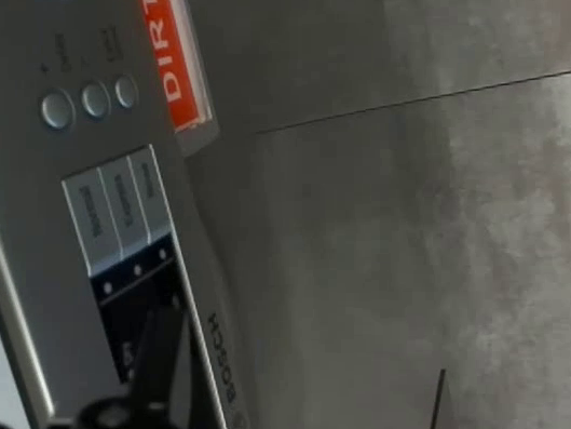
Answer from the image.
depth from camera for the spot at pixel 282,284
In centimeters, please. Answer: 102.8
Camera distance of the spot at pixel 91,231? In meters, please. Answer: 0.224
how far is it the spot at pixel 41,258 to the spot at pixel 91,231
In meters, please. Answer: 0.021
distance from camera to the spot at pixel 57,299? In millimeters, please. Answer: 210
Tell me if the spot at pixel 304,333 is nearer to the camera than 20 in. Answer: no
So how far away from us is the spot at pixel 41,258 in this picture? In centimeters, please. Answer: 20.6
